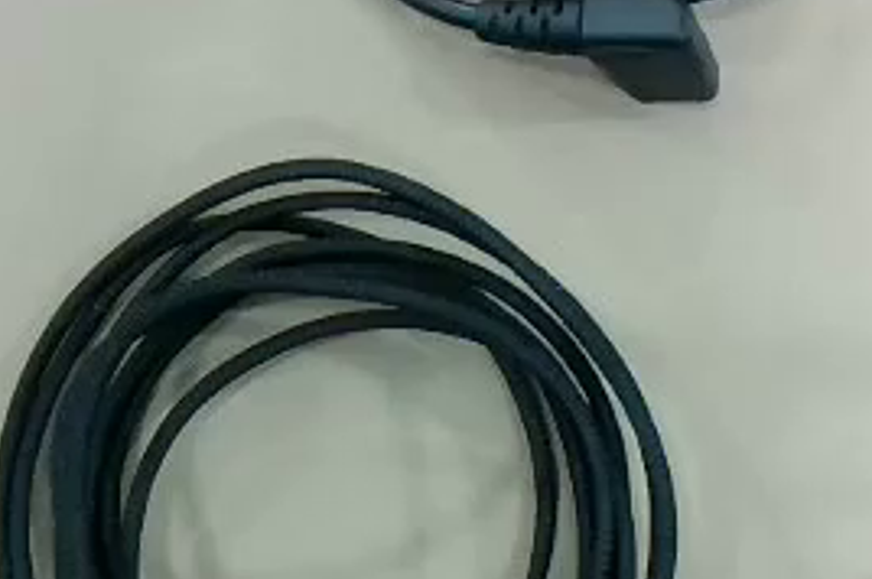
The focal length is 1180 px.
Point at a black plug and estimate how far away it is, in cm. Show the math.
Pixel: (642, 34)
Opposite edges: (496, 43), (707, 43)
Apparent size = 707 - 496 = 211 px
Physical size: about 4.9 cm
Distance = focal length * physical size / apparent size = 1180 * 4.9 / 211 = 27.4 cm
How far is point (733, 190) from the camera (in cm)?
28.1
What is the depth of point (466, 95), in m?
0.271
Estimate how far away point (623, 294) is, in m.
0.272
